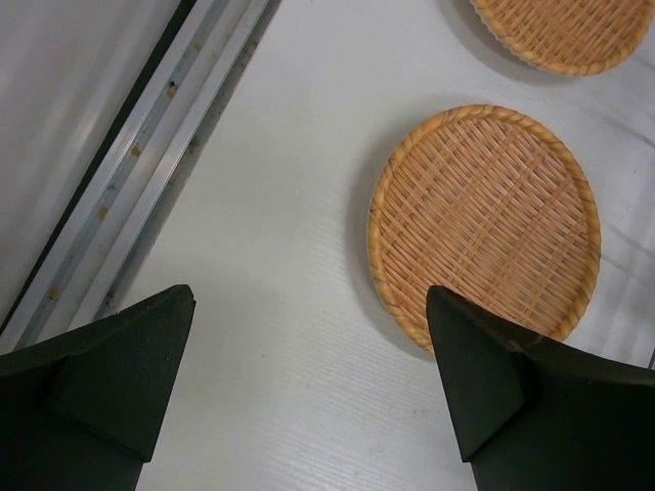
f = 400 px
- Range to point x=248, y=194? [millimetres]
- 245 mm.
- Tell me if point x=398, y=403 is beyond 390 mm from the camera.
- No.
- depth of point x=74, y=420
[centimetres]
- 7.8 cm.
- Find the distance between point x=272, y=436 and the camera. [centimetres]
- 24.1 cm.
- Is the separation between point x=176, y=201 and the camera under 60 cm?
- Yes.
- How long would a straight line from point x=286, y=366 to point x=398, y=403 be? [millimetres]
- 79 mm.
